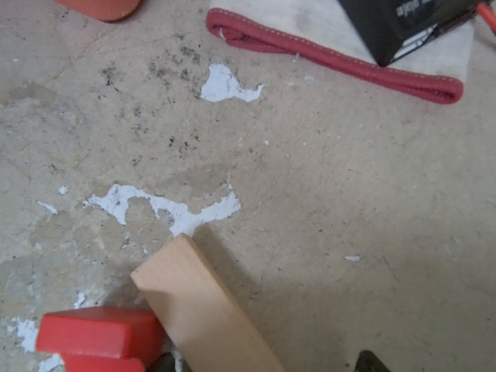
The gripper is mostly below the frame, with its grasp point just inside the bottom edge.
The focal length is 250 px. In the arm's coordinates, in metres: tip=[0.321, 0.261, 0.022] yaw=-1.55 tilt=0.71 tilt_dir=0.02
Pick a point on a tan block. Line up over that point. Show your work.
Tan block: at (214, 341)
Going straight down, the gripper lands at: (262, 368)
Error right in the picture: about -0.018 m
Error up in the picture: about 0.009 m
Picture right, in the arm's axes = (cos(yaw), sin(yaw)) = (cos(-1.55), sin(-1.55)) = (0.021, -1.000)
Picture up, in the arm's axes = (-sin(yaw), cos(yaw)) = (1.000, 0.021)
Move = error right * picture right + error up * picture up = -0.018 * (0.021, -1.000) + 0.009 * (1.000, 0.021) = (0.009, 0.018) m
Goal = tip + move = (0.321, 0.261) + (0.009, 0.018) = (0.330, 0.279) m
Length of the move = sqrt(0.009^2 + 0.018^2) = 0.02012 m
Lined up already (within 0.02 m)? 0.02012 >= 0.02, so no
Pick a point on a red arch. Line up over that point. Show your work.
Red arch: at (101, 334)
Going straight down, the gripper lands at: (262, 368)
Error right in the picture: about -0.050 m
Error up in the picture: about 0.014 m
Picture right, in the arm's axes = (cos(yaw), sin(yaw)) = (cos(-1.55), sin(-1.55)) = (0.021, -1.000)
Picture up, in the arm's axes = (-sin(yaw), cos(yaw)) = (1.000, 0.021)
Move = error right * picture right + error up * picture up = -0.050 * (0.021, -1.000) + 0.014 * (1.000, 0.021) = (0.013, 0.050) m
Goal = tip + move = (0.321, 0.261) + (0.013, 0.050) = (0.334, 0.311) m
Length of the move = sqrt(0.013^2 + 0.050^2) = 0.052 m
Lined up already (within 0.02 m)? 0.052 >= 0.02, so no
